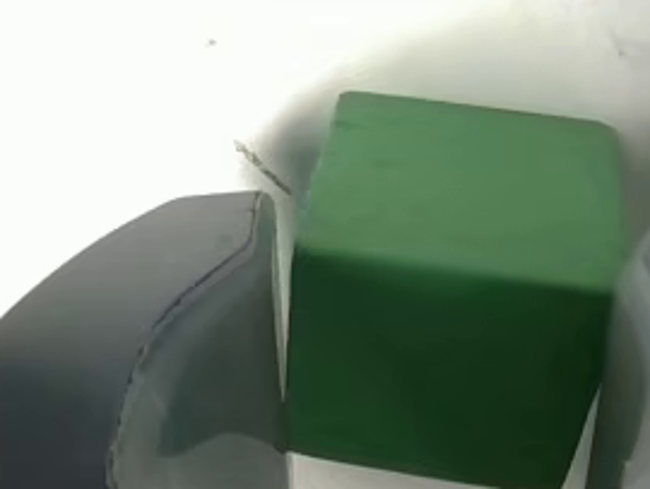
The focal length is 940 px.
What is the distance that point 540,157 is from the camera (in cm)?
12.9

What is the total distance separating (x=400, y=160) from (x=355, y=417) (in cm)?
3.4

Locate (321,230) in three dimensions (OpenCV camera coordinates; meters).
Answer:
(-0.001, -0.002, 0.113)

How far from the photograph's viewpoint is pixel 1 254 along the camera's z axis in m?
0.178

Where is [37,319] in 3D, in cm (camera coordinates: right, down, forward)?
(-2.9, 0.8, 9.3)

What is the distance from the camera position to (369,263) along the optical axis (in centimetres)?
11.0

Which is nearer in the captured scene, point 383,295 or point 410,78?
point 383,295

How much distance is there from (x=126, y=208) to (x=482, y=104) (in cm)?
6.5

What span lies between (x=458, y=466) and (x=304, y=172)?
57 millimetres

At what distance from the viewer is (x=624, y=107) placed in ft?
0.457

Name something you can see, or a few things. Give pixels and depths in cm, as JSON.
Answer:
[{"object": "cube", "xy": [461, 287], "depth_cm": 10.9}]

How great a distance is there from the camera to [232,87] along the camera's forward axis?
0.148 meters

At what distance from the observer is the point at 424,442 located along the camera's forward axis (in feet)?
0.393

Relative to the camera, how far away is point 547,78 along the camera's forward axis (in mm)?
138

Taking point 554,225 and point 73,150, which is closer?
point 554,225

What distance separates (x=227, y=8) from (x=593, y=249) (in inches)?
2.54

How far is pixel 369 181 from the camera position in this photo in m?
0.121

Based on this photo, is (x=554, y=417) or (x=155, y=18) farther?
(x=155, y=18)
